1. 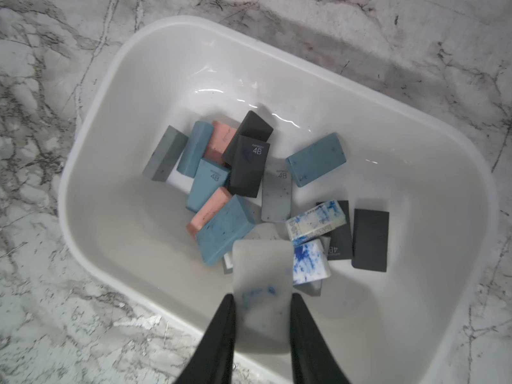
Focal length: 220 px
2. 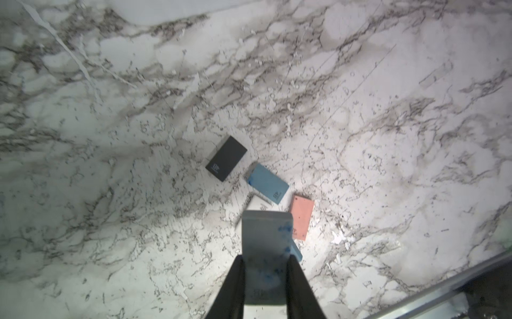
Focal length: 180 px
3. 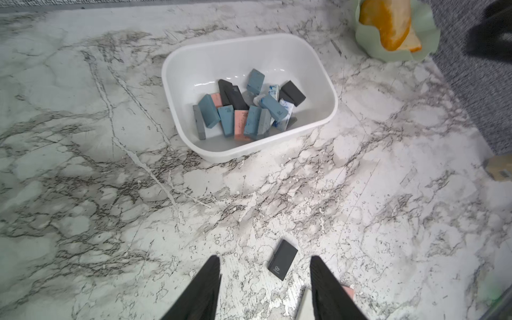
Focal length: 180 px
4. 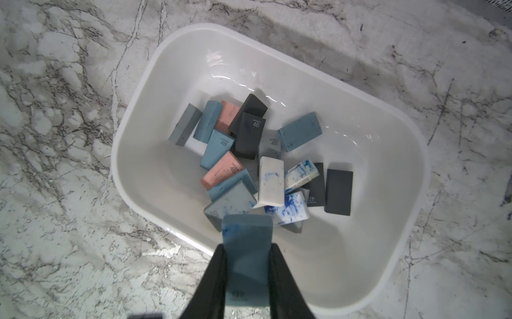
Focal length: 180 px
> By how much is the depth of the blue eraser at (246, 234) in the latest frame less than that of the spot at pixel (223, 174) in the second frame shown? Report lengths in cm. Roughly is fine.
11 cm
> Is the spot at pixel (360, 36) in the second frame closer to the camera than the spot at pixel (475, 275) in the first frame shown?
no
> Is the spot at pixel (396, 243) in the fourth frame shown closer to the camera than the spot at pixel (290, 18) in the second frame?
yes
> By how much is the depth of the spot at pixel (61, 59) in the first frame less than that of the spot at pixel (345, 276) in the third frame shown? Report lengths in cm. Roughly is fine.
5 cm
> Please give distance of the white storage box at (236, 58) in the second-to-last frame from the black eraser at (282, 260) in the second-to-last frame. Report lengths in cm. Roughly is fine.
~30 cm
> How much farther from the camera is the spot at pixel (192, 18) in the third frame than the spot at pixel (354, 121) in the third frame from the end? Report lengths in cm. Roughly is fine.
12 cm
